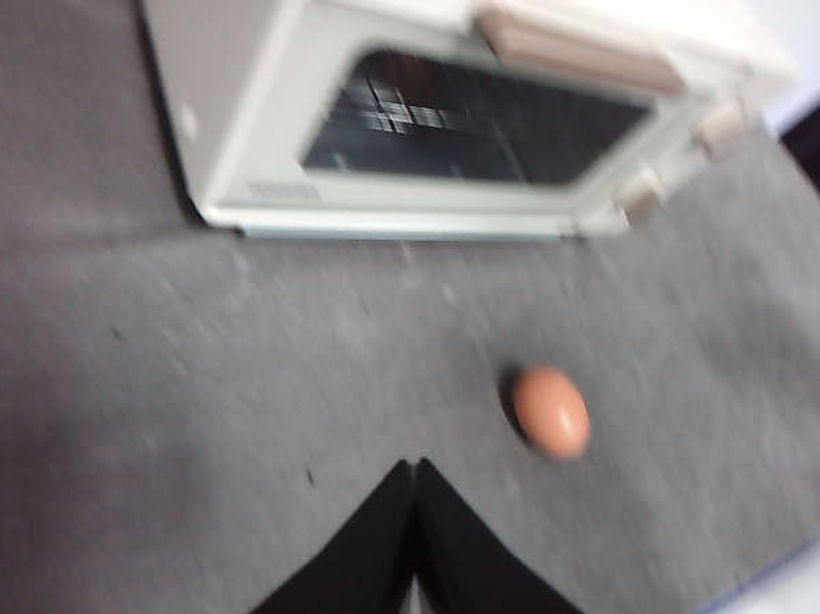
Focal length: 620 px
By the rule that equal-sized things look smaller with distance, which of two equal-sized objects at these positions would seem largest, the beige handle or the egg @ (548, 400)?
The beige handle
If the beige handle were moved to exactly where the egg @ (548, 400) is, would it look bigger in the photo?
No
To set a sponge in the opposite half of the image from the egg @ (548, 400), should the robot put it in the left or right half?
Left
